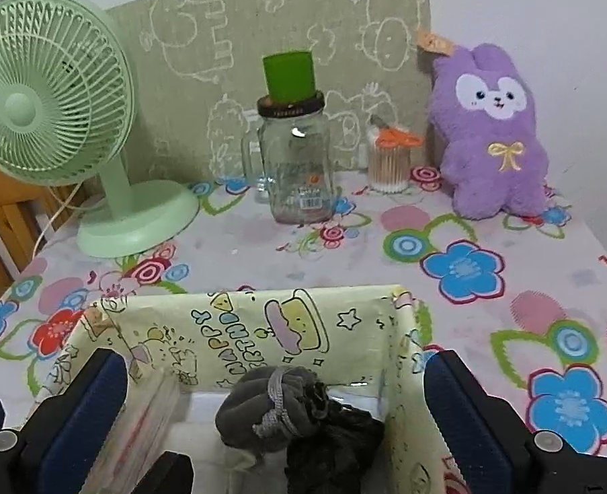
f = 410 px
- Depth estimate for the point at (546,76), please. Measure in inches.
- 18.9 in.
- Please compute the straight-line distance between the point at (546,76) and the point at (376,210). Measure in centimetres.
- 33.0 cm.
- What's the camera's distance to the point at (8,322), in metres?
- 0.378 m.
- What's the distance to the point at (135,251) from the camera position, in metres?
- 0.466 m.
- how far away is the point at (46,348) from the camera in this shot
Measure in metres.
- 0.343 m.
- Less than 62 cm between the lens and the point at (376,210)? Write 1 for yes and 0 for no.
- 1
